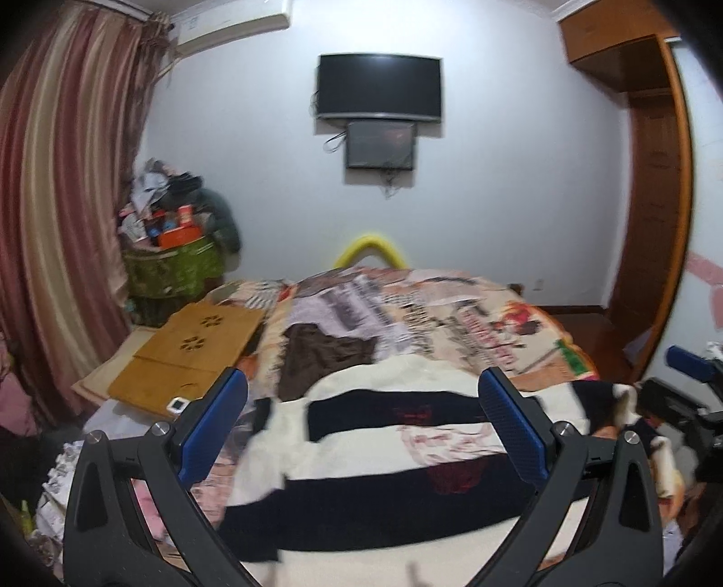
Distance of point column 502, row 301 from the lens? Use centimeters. 82.0
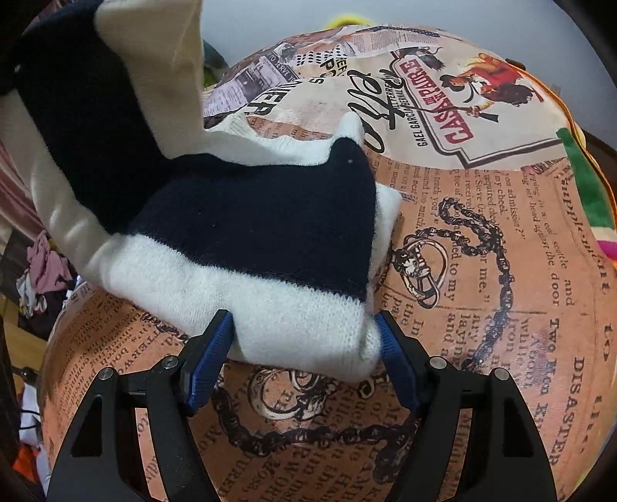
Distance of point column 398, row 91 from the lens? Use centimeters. 29.2
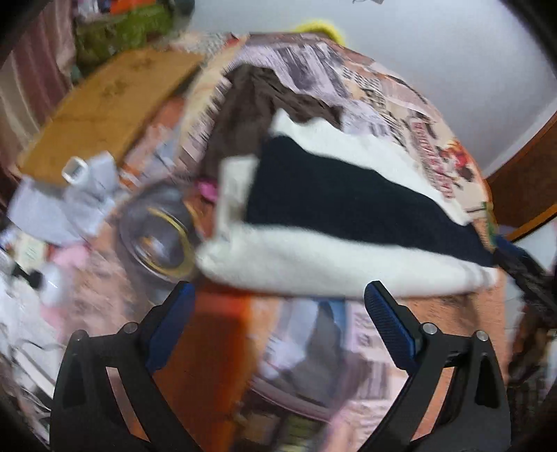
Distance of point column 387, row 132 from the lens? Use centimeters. 31.1
